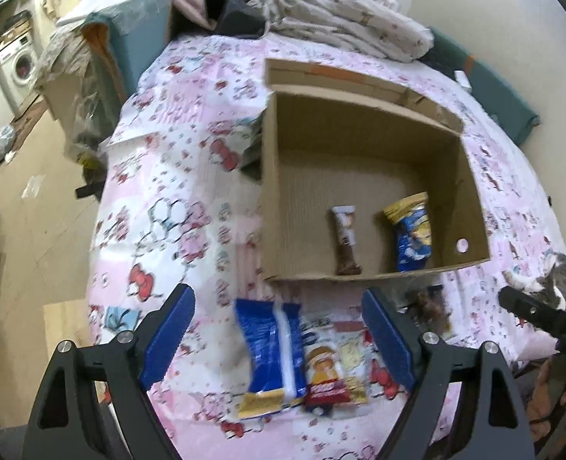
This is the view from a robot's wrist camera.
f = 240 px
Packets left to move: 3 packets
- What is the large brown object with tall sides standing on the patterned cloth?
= A cardboard box
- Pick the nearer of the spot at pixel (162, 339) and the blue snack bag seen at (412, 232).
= spot at pixel (162, 339)
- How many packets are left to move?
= 3 packets
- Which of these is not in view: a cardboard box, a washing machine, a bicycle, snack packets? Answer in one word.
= Bicycle
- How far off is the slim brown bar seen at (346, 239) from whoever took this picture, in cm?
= 27.8
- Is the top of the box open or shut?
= The top of the box is open.
